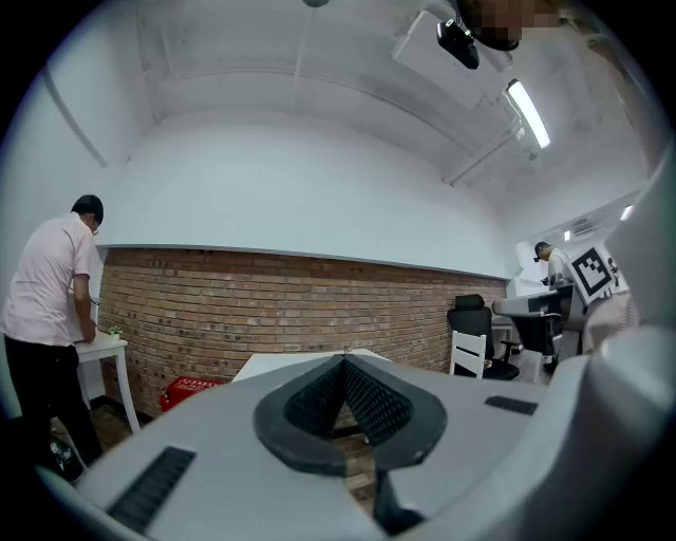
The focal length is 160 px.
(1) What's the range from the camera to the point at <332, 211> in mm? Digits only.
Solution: 1167
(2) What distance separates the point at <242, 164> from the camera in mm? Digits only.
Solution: 1025
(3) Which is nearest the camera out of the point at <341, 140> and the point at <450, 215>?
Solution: point at <341, 140>
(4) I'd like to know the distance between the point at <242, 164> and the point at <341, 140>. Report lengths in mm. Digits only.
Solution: 1043
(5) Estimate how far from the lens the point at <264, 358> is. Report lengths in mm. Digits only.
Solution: 845
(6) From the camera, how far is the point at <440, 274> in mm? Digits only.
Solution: 1583
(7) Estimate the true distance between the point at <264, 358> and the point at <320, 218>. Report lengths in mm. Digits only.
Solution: 1014
